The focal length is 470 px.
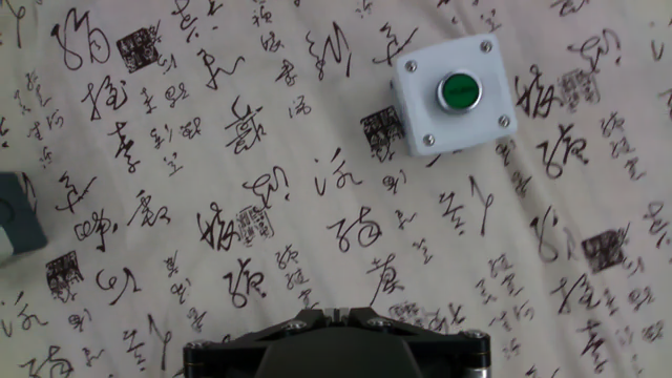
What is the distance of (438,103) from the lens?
32.6 cm

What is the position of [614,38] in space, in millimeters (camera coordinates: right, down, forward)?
(224, -129, 388)

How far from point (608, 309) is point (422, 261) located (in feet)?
0.52

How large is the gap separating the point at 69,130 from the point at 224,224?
15.6 cm

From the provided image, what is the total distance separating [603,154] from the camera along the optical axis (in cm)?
39.4

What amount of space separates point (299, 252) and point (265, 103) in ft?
0.43

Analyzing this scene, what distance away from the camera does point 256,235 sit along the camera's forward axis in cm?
40.7

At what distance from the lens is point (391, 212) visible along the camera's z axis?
0.40m

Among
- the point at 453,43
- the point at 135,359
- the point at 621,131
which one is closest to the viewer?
the point at 453,43

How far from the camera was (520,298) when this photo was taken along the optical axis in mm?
401

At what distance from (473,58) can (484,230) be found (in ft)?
0.48

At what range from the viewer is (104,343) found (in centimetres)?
42.1

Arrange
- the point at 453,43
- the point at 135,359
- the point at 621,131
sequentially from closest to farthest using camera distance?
the point at 453,43, the point at 621,131, the point at 135,359

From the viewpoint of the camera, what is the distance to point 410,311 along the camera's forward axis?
0.41m

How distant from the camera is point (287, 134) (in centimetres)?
40.4

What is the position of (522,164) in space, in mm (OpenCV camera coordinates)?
(151, -26, 394)

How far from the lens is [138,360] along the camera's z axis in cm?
42.0

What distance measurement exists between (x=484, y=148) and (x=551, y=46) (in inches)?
3.88

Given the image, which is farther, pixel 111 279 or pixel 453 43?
pixel 111 279

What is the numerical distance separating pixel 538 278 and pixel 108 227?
371 millimetres

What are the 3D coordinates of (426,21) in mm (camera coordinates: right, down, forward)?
(72, -145, 395)

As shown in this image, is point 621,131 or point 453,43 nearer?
point 453,43
